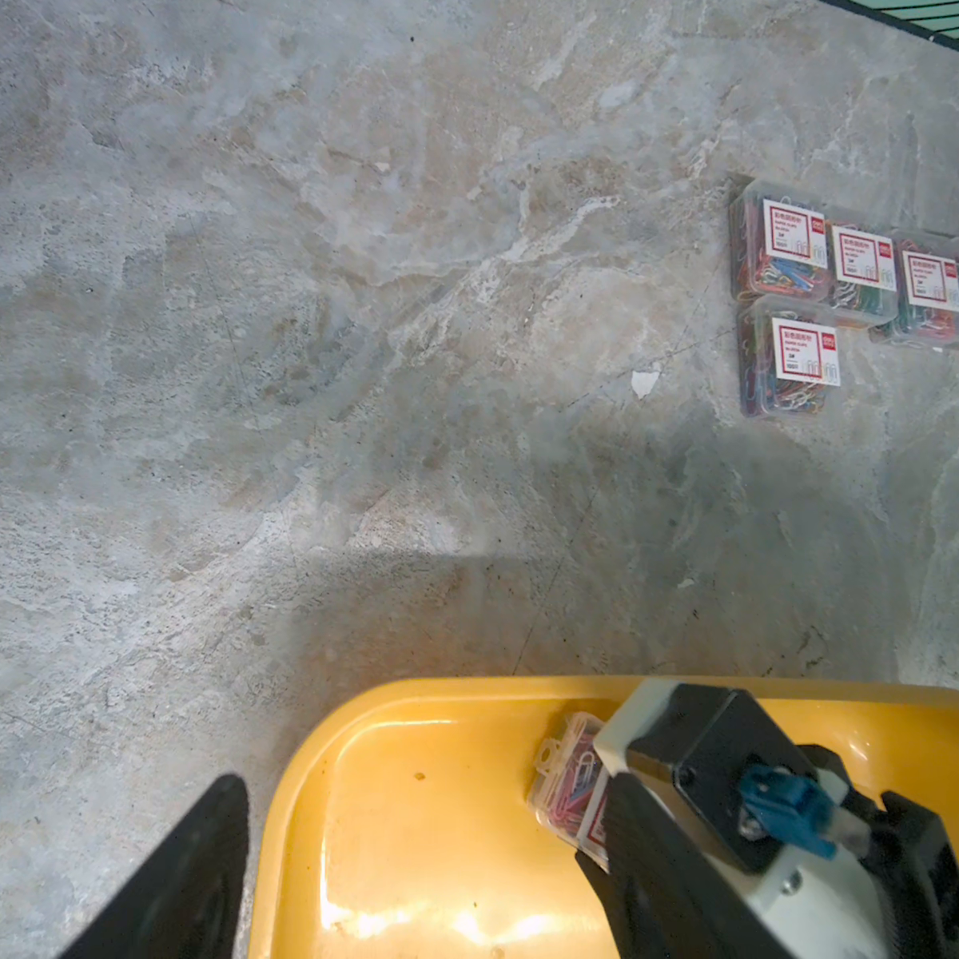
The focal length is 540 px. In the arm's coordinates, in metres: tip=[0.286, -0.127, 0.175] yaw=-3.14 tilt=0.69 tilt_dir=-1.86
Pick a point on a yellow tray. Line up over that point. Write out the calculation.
Yellow tray: pixel (410, 861)
Where the gripper would land: (361, 697)
Offset right in the image ≈ 0.031 m
Offset up in the image ≈ -0.076 m
Image right, in the arm's axes = (cos(yaw), sin(yaw)) = (cos(-3.14), sin(-3.14)) = (-1.000, -0.002)
Image up, in the arm's axes = (-sin(yaw), cos(yaw)) = (0.002, -1.000)
Move = offset right × image right + offset up × image up = 0.031 × (-1.000, -0.002) + (-0.076) × (0.002, -1.000) = (-0.031, 0.076) m
Goal = tip + move = (0.286, -0.127) + (-0.031, 0.076) = (0.255, -0.051) m
Distance to move = √((-0.031)² + 0.076²) = 0.082 m
Lined up before the move (within 0.02 m)? 0.082 ≥ 0.02, so no
